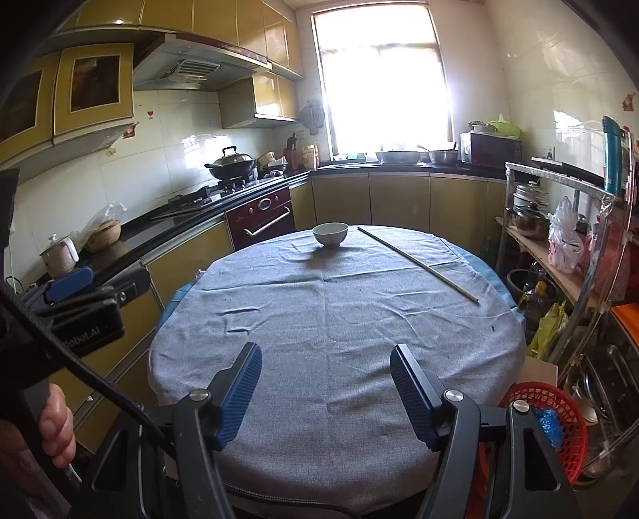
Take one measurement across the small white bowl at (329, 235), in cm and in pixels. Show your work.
Real size ≈ 10.3 cm
Edge pixels: (313, 234), (346, 234)
Size in pixels = 346 − 313 = 33 px
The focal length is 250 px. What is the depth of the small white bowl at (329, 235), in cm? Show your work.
Depth = focal length × real size ÷ size in pixels = 250 × 10.3 ÷ 33 = 78.0 cm
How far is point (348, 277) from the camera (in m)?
0.601
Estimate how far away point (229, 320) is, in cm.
50.0
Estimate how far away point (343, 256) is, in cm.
70.7
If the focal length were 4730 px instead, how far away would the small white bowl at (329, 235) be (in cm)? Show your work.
Depth = focal length × real size ÷ size in pixels = 4730 × 10.3 ÷ 33 = 1476.3 cm
